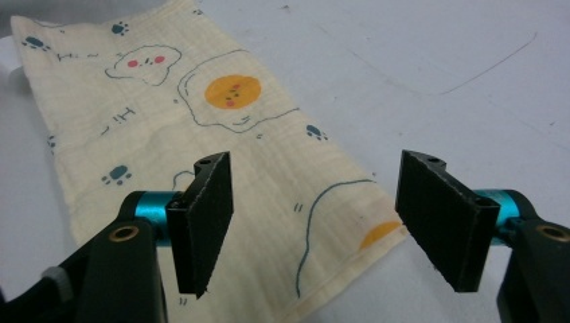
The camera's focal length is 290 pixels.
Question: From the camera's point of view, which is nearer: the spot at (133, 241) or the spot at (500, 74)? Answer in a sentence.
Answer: Comparing the spot at (133, 241) and the spot at (500, 74), the smaller distance from the camera belongs to the spot at (133, 241).

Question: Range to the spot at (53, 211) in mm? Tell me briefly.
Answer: The depth at the spot at (53, 211) is 164 millimetres.

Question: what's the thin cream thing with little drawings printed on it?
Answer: a piece of cloth

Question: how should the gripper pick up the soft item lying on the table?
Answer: pinch a fold or an edge of it gently between the fingers, then lift slowly.

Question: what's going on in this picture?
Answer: a robot gripper with two black fingers is held open over a cream cloth with cartoon egg and paw prints, lying on a pale surface.

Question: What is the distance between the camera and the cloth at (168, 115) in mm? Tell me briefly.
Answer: The depth of the cloth at (168, 115) is 203 millimetres.

